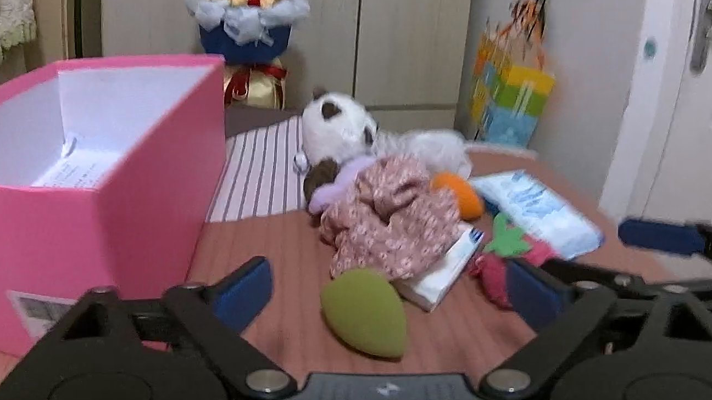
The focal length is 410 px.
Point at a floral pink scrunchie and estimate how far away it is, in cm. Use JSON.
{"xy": [392, 212], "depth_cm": 26.6}
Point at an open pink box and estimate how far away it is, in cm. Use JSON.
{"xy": [79, 207], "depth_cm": 11.5}
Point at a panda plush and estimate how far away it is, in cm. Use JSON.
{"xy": [340, 133], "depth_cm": 37.4}
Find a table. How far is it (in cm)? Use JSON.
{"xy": [282, 245], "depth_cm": 29.2}
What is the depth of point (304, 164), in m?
0.398
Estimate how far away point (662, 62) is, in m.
0.624
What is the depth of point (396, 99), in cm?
121.5
